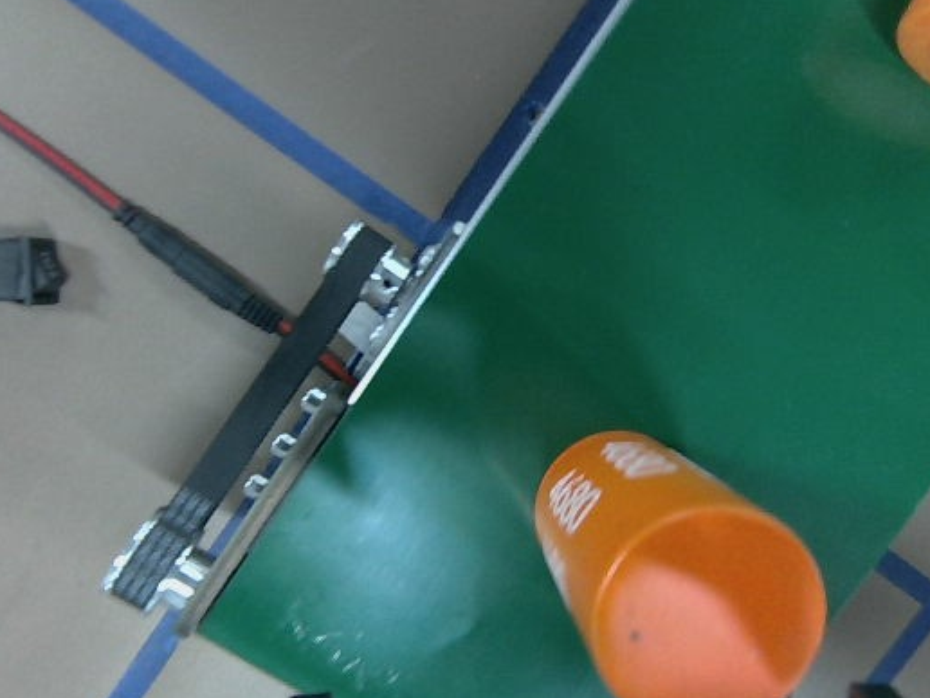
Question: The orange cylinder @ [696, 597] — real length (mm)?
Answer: 76

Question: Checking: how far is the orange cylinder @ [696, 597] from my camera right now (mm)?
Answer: 166

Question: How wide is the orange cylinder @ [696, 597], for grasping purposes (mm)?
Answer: 46

